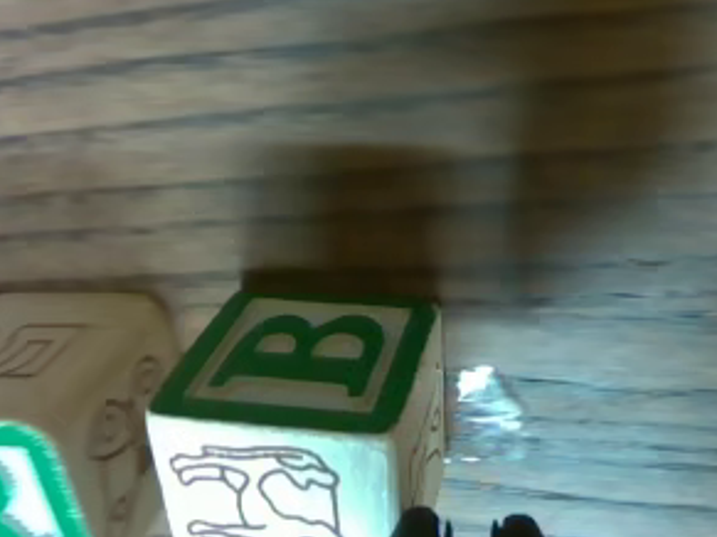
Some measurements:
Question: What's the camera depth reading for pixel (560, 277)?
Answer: 107mm

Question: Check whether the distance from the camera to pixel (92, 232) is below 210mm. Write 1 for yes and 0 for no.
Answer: 1

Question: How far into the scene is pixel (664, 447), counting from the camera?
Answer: 116mm

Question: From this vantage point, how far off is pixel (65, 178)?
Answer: 119mm

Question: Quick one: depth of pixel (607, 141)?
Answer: 96mm

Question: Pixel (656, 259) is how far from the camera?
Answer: 102mm

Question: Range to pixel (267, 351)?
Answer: 109mm

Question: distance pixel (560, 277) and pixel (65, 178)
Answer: 70mm

